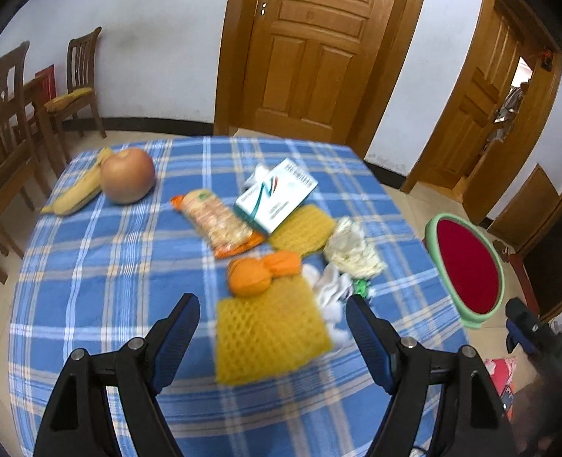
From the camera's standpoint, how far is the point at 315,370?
164 mm

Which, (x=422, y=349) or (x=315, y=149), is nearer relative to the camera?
(x=422, y=349)

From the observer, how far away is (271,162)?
1.136ft

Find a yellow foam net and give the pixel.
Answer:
(270, 339)

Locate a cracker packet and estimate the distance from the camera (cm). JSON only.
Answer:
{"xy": [217, 221], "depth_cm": 22.3}

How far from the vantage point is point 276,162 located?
349mm

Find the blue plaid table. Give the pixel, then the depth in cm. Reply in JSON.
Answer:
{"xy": [111, 273], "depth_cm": 17.6}

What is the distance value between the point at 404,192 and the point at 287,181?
1503 millimetres

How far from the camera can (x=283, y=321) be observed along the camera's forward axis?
0.147 m

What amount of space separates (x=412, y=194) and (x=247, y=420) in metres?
1.727

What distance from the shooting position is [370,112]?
43.63 inches

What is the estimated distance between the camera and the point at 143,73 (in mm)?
1021

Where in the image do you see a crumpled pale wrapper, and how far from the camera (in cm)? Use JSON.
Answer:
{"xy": [354, 249], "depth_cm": 20.7}

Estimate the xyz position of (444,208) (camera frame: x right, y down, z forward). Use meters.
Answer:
(1.327, -0.175, 1.493)

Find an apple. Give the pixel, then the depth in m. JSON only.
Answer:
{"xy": [128, 180], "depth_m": 0.206}

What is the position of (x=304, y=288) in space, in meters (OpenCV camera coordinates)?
(0.018, 0.044, 0.165)

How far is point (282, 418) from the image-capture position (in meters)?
0.131

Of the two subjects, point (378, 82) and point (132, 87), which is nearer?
point (378, 82)

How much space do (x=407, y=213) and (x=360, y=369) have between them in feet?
4.485

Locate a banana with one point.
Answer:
(80, 191)

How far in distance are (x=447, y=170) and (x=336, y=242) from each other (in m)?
2.058

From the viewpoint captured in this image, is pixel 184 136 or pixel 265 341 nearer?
pixel 265 341

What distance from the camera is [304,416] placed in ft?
0.441
